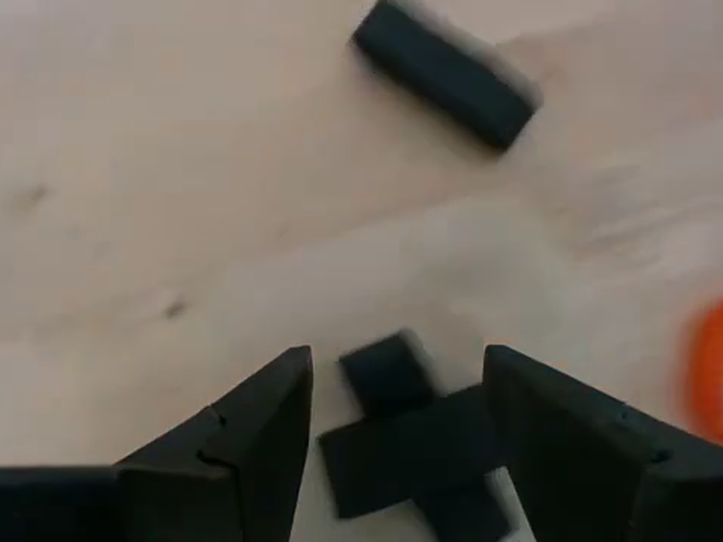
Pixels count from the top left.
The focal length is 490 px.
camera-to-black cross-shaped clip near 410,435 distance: 4 inches
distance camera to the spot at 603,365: 6 inches
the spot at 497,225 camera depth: 6 inches
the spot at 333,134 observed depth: 6 inches
